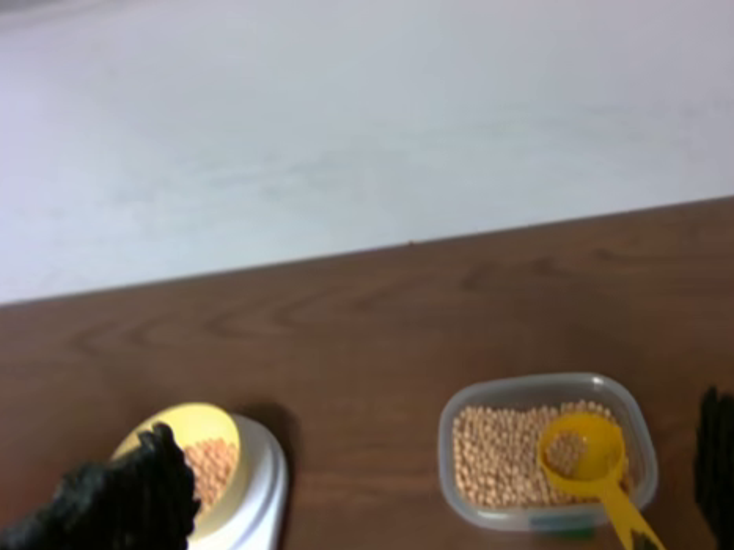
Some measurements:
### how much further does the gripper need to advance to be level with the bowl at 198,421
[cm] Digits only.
29.2

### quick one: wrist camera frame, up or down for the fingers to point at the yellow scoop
down

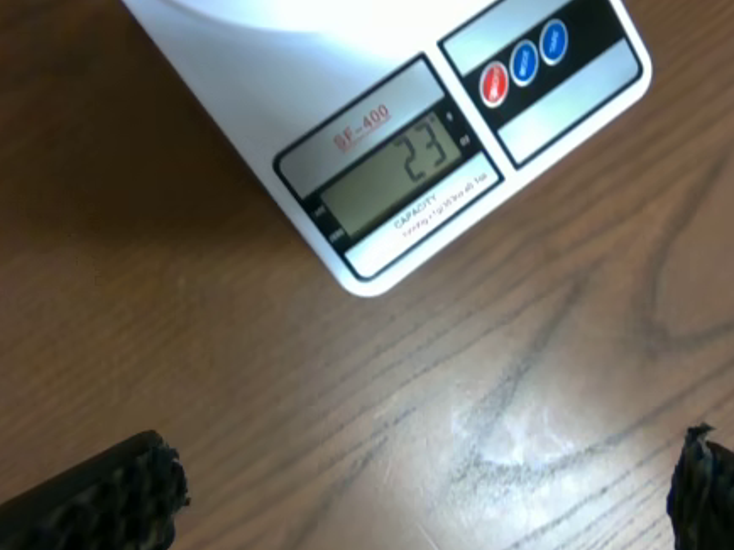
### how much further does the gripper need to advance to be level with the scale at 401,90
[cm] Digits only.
13.4

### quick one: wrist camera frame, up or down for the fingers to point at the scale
up

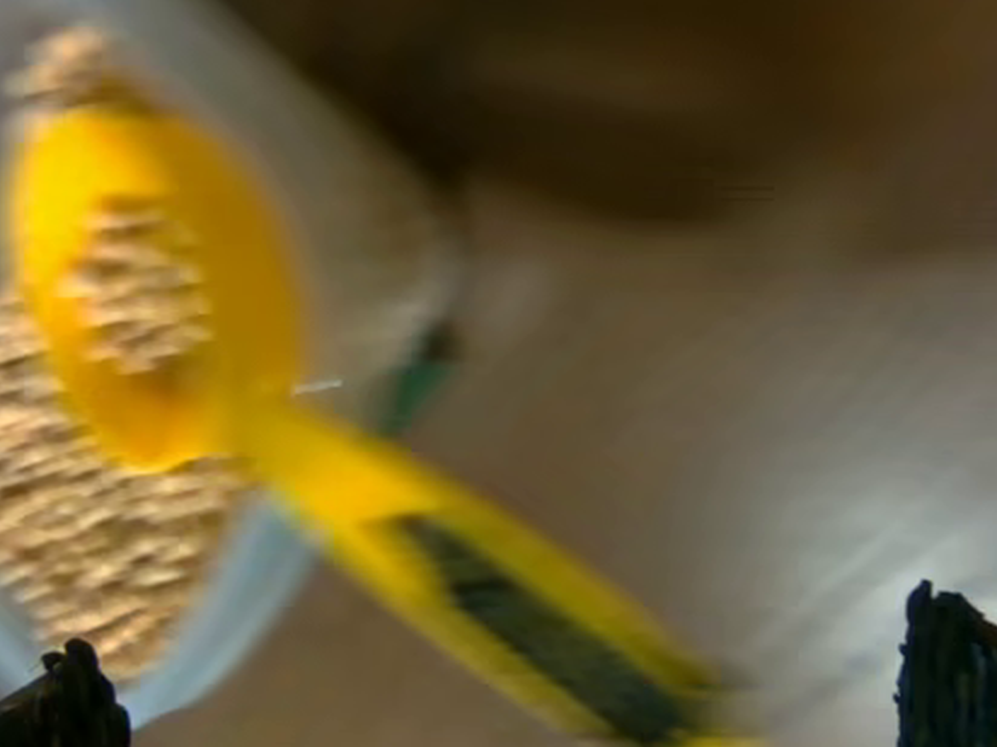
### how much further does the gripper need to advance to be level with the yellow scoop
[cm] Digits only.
1.4

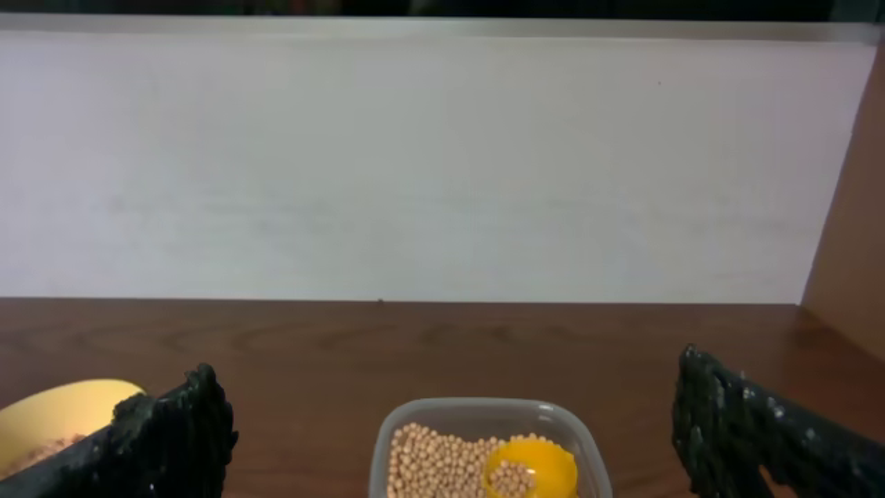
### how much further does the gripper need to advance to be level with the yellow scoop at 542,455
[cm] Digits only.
16.4

